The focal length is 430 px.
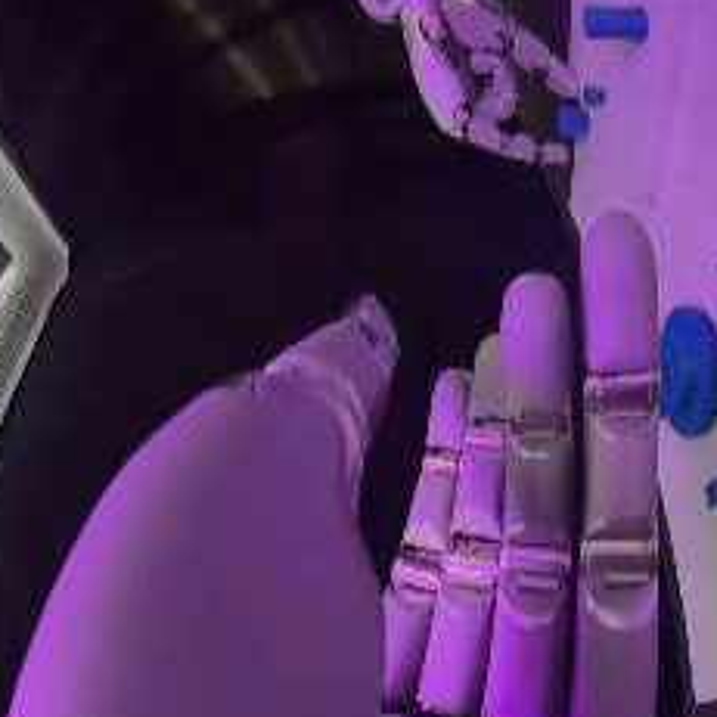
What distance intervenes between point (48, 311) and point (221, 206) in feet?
2.62

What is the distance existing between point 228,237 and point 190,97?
1.710 feet

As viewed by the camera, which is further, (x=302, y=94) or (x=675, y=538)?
(x=302, y=94)

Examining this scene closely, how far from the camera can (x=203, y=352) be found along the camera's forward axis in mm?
1033

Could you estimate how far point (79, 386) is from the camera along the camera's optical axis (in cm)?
110.5

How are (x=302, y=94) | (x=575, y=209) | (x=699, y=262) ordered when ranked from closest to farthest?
(x=699, y=262), (x=575, y=209), (x=302, y=94)

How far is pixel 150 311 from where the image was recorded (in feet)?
3.90

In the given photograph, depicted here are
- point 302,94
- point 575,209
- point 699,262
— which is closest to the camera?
point 699,262

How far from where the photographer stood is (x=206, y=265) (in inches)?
48.26

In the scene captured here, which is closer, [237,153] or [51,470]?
[51,470]

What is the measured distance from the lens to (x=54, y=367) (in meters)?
1.20

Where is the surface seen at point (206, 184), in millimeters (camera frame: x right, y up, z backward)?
(-555, 538, -1490)

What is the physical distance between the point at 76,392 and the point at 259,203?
2.427ft

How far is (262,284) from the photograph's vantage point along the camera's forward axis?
3.631 feet

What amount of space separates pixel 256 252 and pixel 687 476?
3.702 ft

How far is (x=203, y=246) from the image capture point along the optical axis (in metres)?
1.28

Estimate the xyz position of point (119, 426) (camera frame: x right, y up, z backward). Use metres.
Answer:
(-0.618, -0.122, -0.975)

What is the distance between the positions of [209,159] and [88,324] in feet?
2.21

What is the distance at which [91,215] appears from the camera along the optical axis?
5.323 ft

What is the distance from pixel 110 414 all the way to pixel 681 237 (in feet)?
3.89

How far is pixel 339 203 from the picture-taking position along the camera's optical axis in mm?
1200

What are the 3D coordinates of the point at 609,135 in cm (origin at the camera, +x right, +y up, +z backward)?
(19.0, 14.4, -28.2)

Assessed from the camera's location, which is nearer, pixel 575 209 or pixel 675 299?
pixel 675 299
